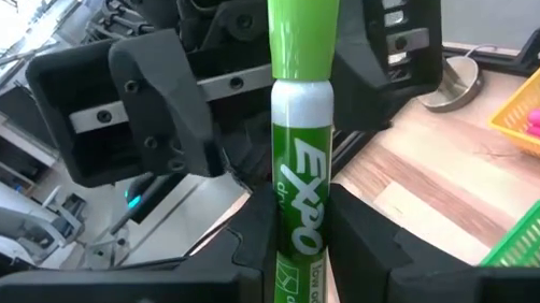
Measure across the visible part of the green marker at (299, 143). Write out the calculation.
Actual size ≈ 1.6 cm
Endpoints: (271, 143), (331, 143)
Apparent size = 331 − 271 = 60 px
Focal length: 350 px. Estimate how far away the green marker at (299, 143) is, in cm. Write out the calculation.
Depth = focal length × actual size / apparent size = 350 × 1.6 / 60 = 9.3 cm
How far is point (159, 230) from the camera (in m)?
2.935
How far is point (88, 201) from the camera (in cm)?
368.5
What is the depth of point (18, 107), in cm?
344.7
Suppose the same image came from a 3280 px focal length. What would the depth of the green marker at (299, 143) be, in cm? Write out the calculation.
Depth = focal length × actual size / apparent size = 3280 × 1.6 / 60 = 87.5 cm
